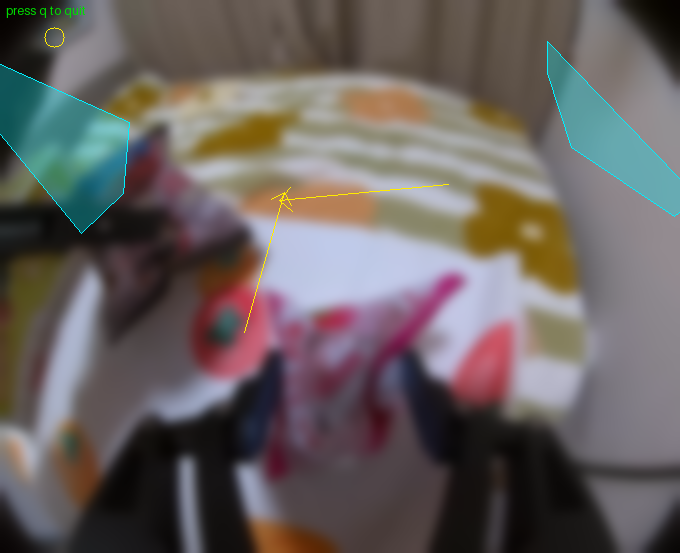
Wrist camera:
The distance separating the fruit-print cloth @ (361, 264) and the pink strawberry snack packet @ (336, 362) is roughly 0.091 m.
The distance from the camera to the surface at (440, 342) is 0.148 m.
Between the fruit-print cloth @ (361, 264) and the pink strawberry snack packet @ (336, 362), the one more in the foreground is the pink strawberry snack packet.
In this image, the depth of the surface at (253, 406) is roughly 0.076 m.
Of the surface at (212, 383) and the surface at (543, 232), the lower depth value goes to the surface at (212, 383).
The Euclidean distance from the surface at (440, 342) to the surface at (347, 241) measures 0.092 m.
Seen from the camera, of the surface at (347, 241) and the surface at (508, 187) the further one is the surface at (508, 187).
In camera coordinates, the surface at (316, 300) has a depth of 0.162 m.
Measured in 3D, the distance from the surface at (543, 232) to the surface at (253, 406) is 0.551 m.
